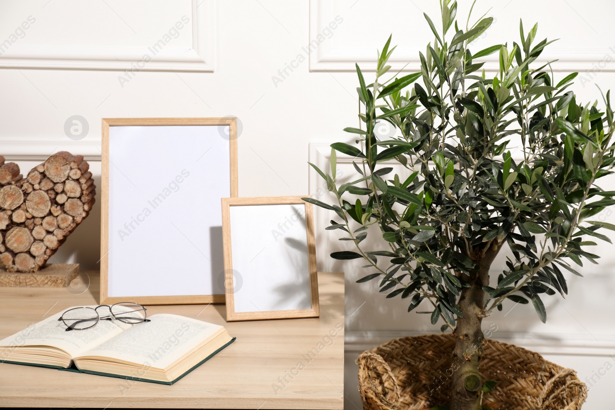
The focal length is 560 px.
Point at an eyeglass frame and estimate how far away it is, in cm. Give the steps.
Pixel: (103, 317)
Edges: (58, 320), (145, 311)
Span in pixels = sqrt((145 - 58)**2 + (320 - 311)**2) = 87 px
Physical span ~ 13.6 cm
Distance = focal length * physical span / span in pixels = 560 * 13.6 / 87 = 87.5 cm
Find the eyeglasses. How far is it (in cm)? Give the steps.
Pixel: (95, 316)
Edges: (58, 320), (146, 310)
Span in pixels = sqrt((146 - 58)**2 + (320 - 310)**2) = 89 px
Physical span ~ 13.8 cm
Distance = focal length * physical span / span in pixels = 560 * 13.8 / 89 = 86.8 cm
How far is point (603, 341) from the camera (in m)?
1.110
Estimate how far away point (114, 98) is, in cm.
110.1
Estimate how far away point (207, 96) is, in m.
1.095
